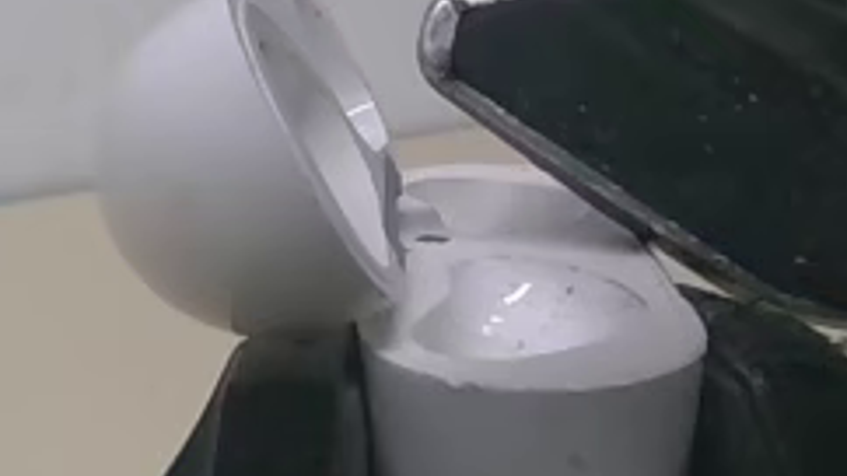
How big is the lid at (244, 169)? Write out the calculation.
Physical size: about 2.0 cm
Edge pixels: (169, 17), (322, 324)
Apparent size = sqrt((322 - 169)^2 + (324 - 17)^2) = 343 px
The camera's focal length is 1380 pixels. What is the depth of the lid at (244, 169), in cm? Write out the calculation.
Depth = focal length * physical size / apparent size = 1380 * 2.0 / 343 = 8.0 cm
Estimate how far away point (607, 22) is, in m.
0.097
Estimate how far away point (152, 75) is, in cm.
8.0
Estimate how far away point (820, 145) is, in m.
0.093
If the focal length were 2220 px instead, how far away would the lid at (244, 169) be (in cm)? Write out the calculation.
Depth = focal length * physical size / apparent size = 2220 * 2.0 / 343 = 12.9 cm
